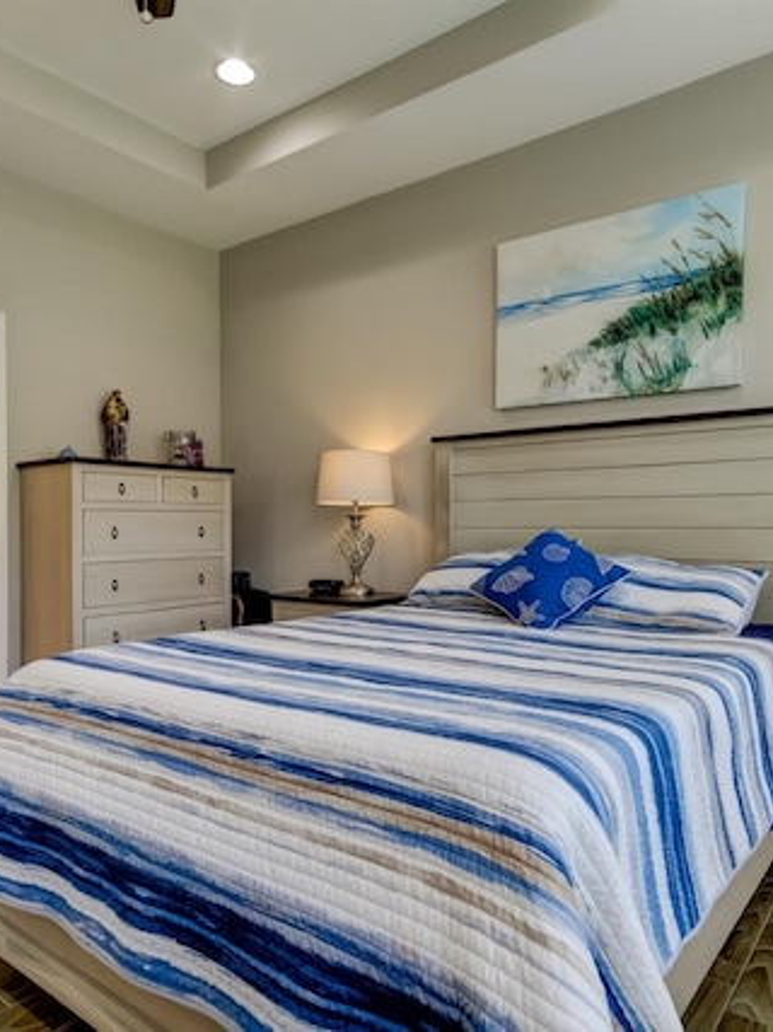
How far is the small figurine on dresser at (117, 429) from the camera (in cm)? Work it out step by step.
Edges: (114, 389), (114, 460)
Physical size ≈ 38.6 cm
Size in the image = 460 - 389 = 71 px
Focal length ≈ 750 px
Distance from the camera = focal length × physical size / size in the image = 750 × 38.6 / 71 = 407.7 cm
